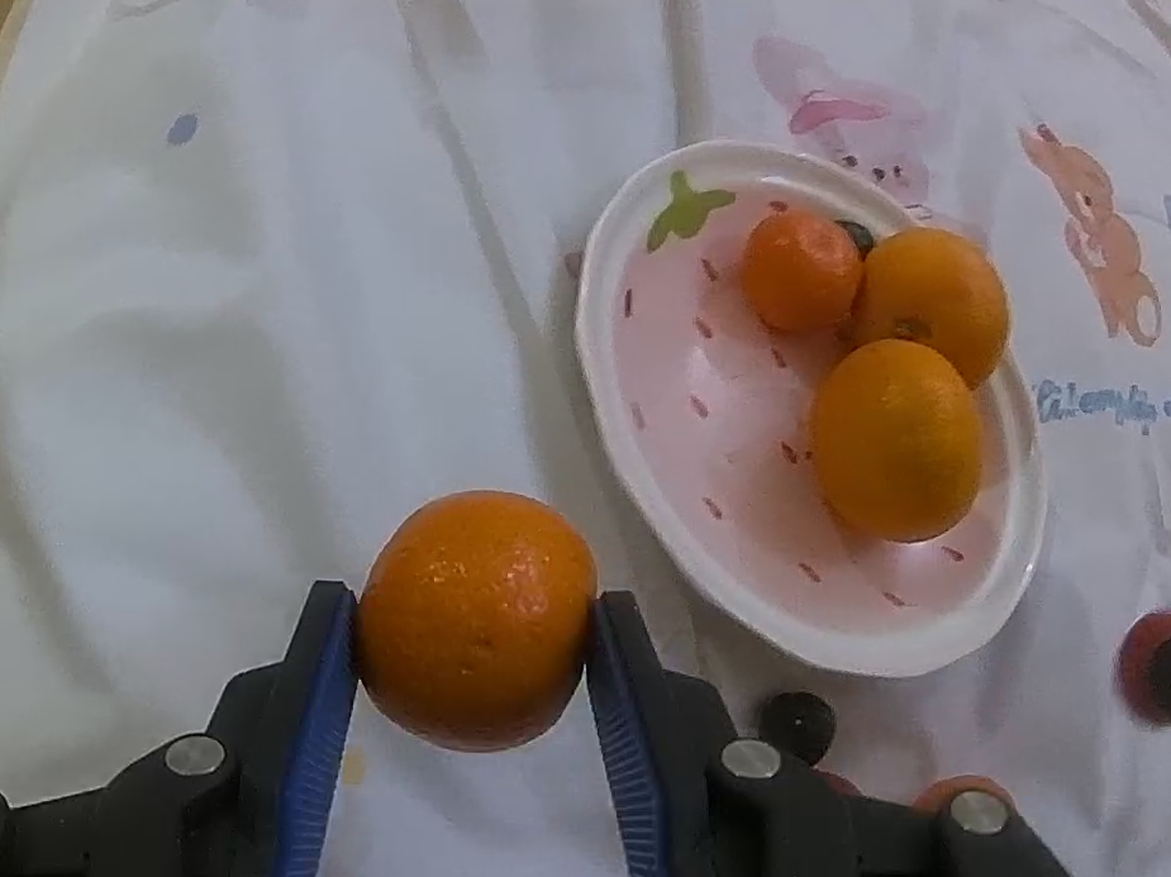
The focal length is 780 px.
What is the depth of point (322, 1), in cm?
25.7
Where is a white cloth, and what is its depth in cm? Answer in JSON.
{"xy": [238, 311], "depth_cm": 19.2}
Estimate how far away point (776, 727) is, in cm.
20.0
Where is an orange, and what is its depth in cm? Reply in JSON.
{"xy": [475, 621], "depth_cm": 10.5}
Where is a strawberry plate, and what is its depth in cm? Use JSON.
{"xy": [624, 236], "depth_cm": 24.4}
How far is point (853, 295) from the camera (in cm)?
24.6
